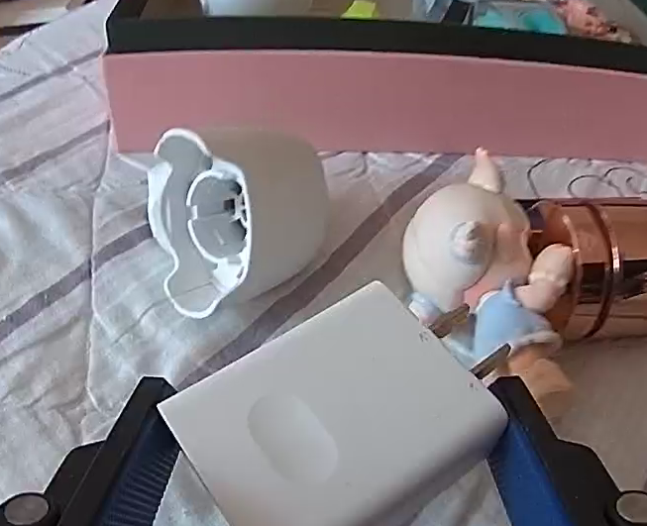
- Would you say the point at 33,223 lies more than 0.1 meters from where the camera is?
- Yes
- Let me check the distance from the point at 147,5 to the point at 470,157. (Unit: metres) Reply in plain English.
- Estimated: 0.160 meters.
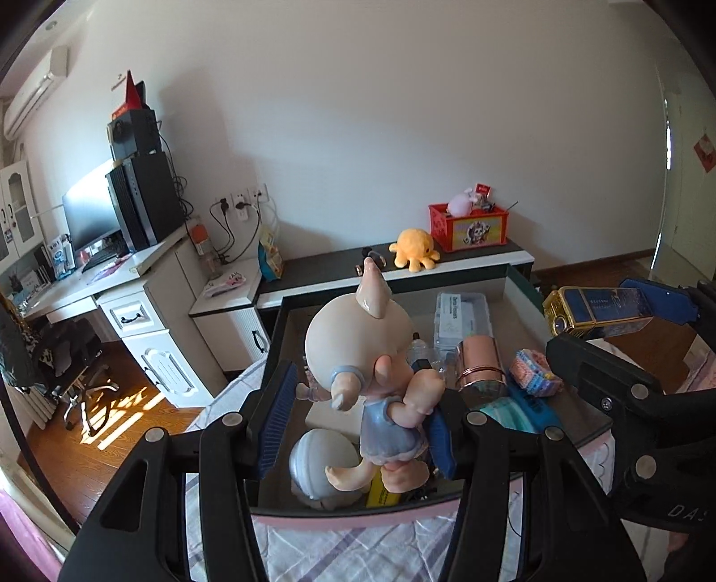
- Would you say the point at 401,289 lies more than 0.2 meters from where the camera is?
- Yes
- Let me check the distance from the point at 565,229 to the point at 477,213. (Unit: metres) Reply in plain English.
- Estimated: 0.858 meters.
